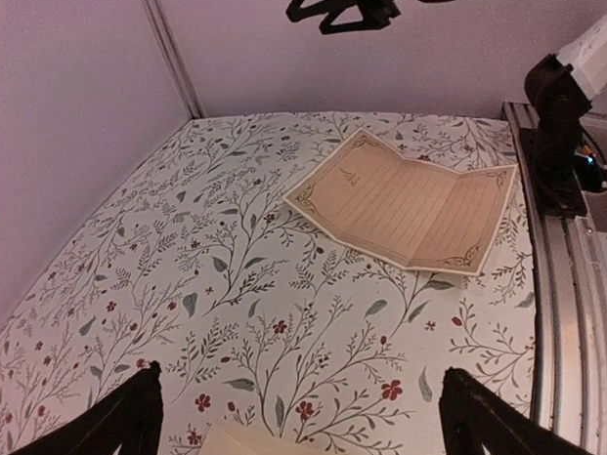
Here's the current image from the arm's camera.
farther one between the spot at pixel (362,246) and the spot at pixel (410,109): spot at pixel (410,109)
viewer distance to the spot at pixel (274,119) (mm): 650
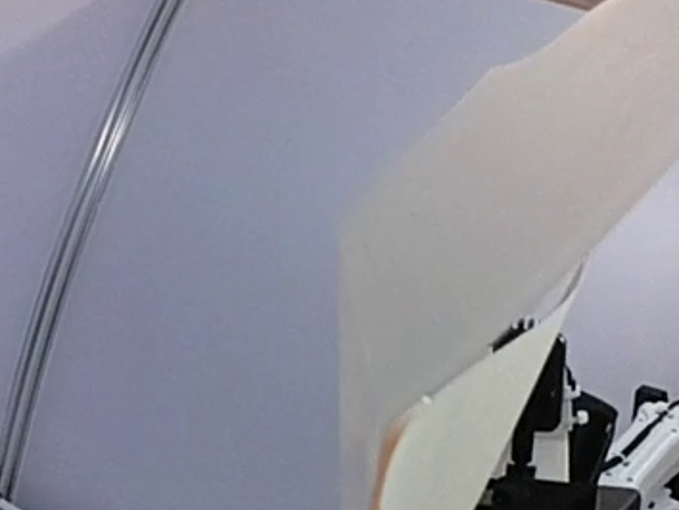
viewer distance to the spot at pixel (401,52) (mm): 887
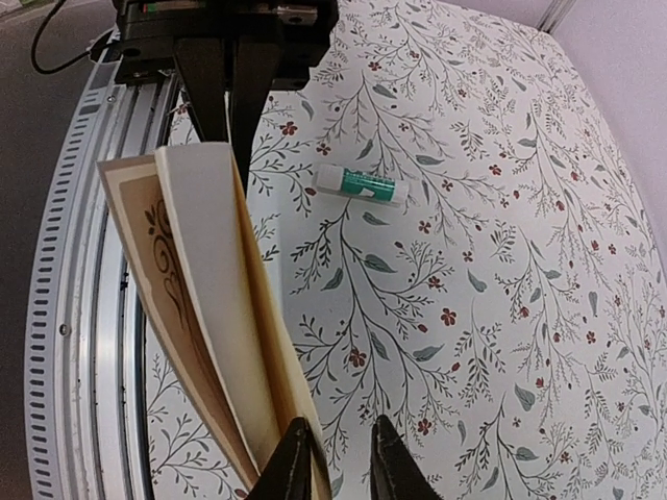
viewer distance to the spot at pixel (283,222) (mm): 330
